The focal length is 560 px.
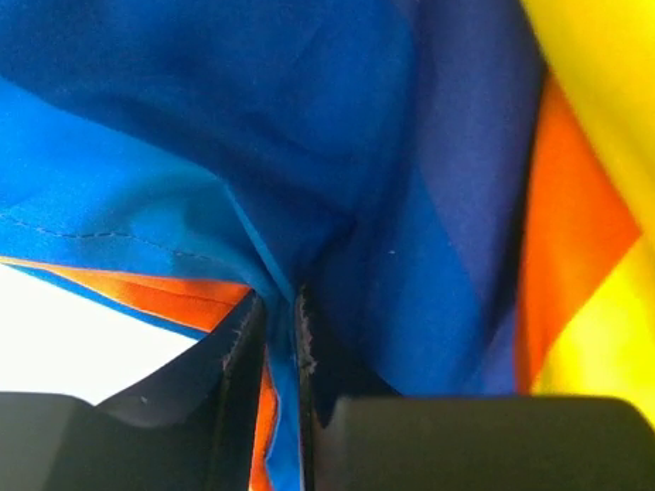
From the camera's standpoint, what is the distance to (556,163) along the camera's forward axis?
0.129 m

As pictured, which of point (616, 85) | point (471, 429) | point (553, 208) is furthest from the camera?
point (553, 208)

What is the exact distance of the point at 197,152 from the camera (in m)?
0.130

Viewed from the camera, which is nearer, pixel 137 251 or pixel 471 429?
pixel 471 429

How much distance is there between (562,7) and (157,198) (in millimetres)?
98

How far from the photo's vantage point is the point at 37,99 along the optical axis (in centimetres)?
12.2

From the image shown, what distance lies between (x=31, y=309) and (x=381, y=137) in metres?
0.099

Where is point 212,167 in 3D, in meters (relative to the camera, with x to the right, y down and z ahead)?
(-0.028, -0.019, 0.131)

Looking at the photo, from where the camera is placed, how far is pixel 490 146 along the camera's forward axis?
13.2 centimetres

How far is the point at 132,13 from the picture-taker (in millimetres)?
120

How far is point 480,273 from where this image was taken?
14.3 centimetres

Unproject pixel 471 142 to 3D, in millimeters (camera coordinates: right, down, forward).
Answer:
(34, -24, 132)

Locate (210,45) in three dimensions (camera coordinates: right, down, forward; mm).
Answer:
(-27, -46, 126)

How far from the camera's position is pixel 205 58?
0.127 m

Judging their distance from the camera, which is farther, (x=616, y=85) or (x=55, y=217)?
(x=55, y=217)

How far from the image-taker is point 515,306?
0.491 ft

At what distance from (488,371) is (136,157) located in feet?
0.357

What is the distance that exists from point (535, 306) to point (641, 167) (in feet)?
0.133

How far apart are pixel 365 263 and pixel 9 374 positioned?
0.099m

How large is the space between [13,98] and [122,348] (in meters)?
0.069

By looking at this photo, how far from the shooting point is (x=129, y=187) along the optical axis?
132mm

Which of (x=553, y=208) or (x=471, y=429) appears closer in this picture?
(x=471, y=429)

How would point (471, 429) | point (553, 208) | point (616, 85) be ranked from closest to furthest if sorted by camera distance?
point (471, 429)
point (616, 85)
point (553, 208)
